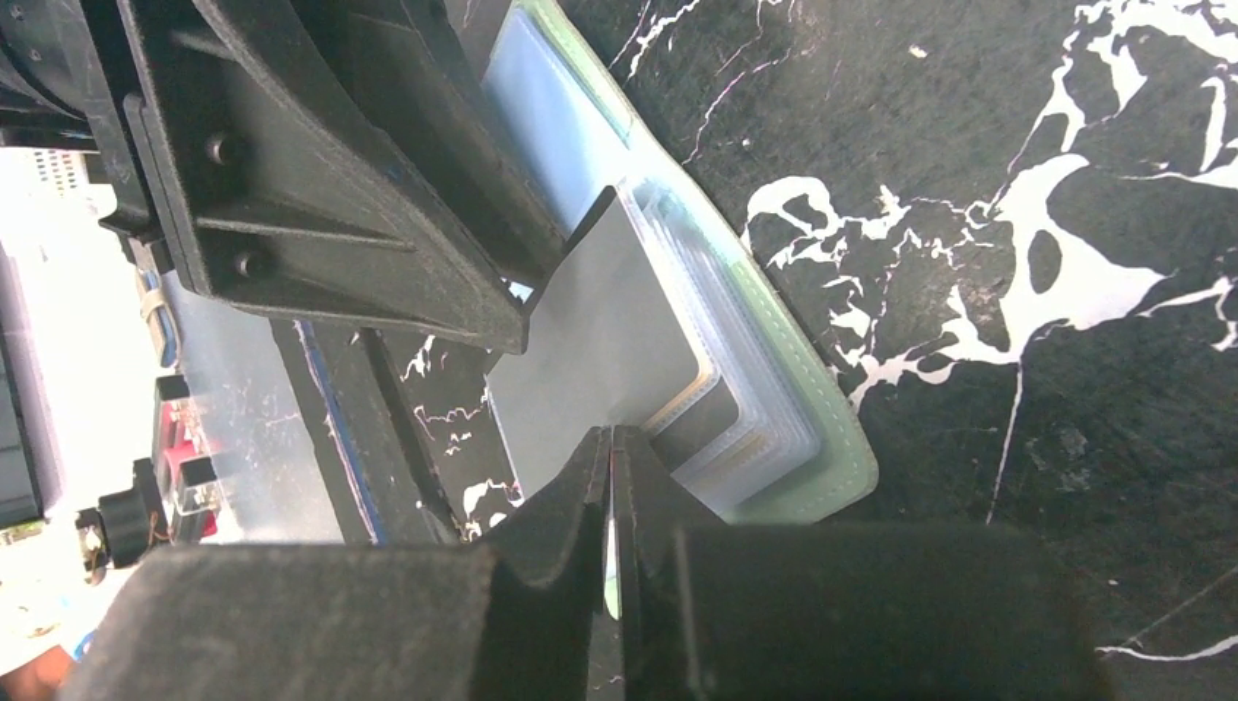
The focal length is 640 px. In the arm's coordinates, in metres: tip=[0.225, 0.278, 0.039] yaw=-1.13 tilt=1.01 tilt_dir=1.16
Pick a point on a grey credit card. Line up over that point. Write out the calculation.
Grey credit card: at (600, 343)
Spot straight below the gripper: (687, 415)
Gap right in the picture ≈ -0.013 m
Gap up in the picture ≈ 0.019 m
Picture right, in the arm's axes = (cos(yaw), sin(yaw)) = (cos(-1.13), sin(-1.13)) = (0.427, -0.904)
Picture up, in the arm's axes = (-sin(yaw), cos(yaw)) = (0.904, 0.427)
Move = gap right · picture right + gap up · picture up = -0.013 · (0.427, -0.904) + 0.019 · (0.904, 0.427) = (0.012, 0.020) m
New position = tip + move = (0.225, 0.278) + (0.012, 0.020) = (0.237, 0.298) m
Distance to move = √(0.012² + 0.020²) = 0.023 m
Already lined up (within 0.02 m)? 0.023 ≥ 0.02, so no
